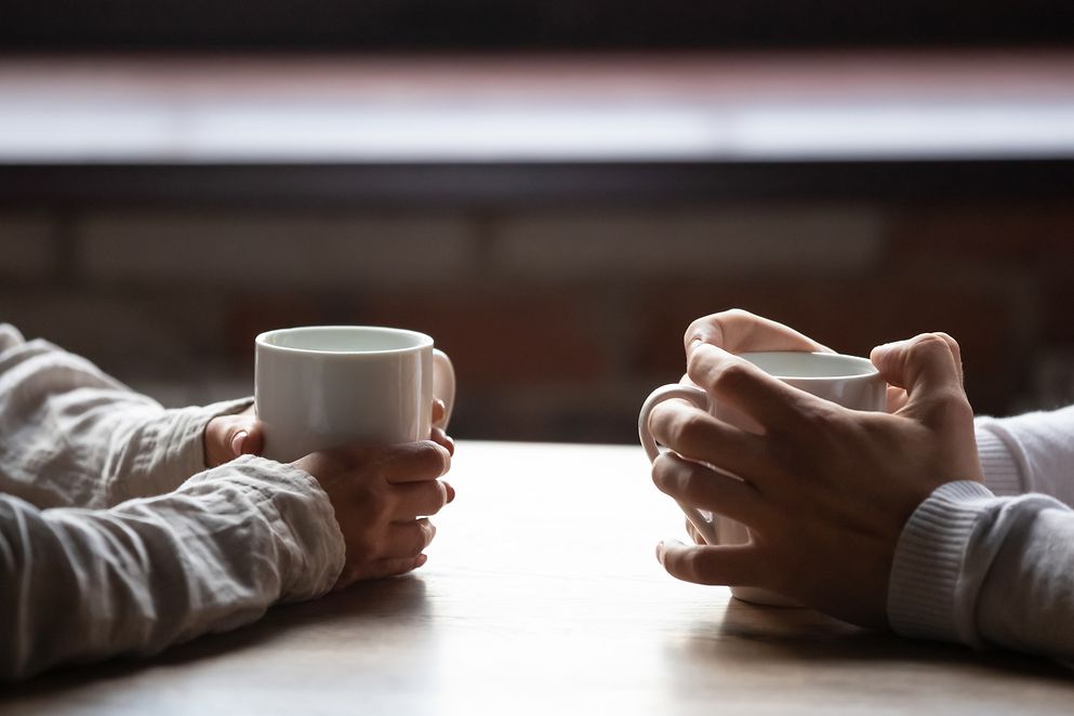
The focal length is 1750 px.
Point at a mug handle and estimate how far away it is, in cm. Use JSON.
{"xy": [653, 448], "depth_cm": 82.5}
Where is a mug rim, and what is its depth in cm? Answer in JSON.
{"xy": [319, 352], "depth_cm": 80.7}
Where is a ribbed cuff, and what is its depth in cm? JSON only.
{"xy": [936, 565], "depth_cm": 76.2}
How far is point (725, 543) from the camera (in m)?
0.805
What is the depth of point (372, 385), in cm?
81.4
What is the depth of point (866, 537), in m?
0.774
